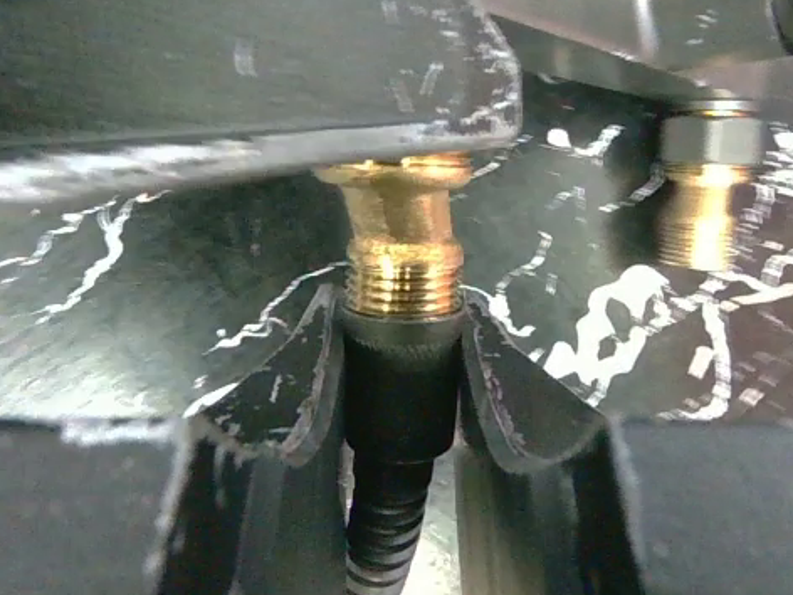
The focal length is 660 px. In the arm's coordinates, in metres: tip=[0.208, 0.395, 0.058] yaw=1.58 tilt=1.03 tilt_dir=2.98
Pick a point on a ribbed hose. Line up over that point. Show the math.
Ribbed hose: pixel (388, 491)
Spot straight below the gripper: (408, 303)
Error right in the picture ~ -0.011 m
Error up in the picture ~ -0.033 m
Picture right, in the arm's axes = (cos(yaw), sin(yaw)) = (cos(1.58), sin(1.58)) = (-0.009, 1.000)
Picture up, in the arm's axes = (-sin(yaw), cos(yaw)) = (-1.000, -0.009)
Move = error right * picture right + error up * picture up = -0.011 * (-0.009, 1.000) + (-0.033) * (-1.000, -0.009) = (0.033, -0.011) m
Goal = tip + move = (0.208, 0.395) + (0.033, -0.011) = (0.241, 0.384) m
Length of the move = sqrt(0.033**2 + (-0.011)**2) = 0.035 m
Lined up to begin with (within 0.02 m)? 0.035 >= 0.02, so no
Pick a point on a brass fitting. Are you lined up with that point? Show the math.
Brass fitting: pixel (404, 251)
Spot straight below the gripper: (408, 303)
Error right in the picture ~ -0.012 m
Error up in the picture ~ 0.008 m
Picture right, in the arm's axes = (cos(yaw), sin(yaw)) = (cos(1.58), sin(1.58)) = (-0.009, 1.000)
Picture up, in the arm's axes = (-sin(yaw), cos(yaw)) = (-1.000, -0.009)
Move = error right * picture right + error up * picture up = -0.012 * (-0.009, 1.000) + 0.008 * (-1.000, -0.009) = (-0.008, -0.012) m
Goal = tip + move = (0.208, 0.395) + (-0.008, -0.012) = (0.200, 0.383) m
Length of the move = sqrt((-0.008)**2 + (-0.012)**2) = 0.014 m
Lined up (within 0.02 m)? 0.014 < 0.02, so yes
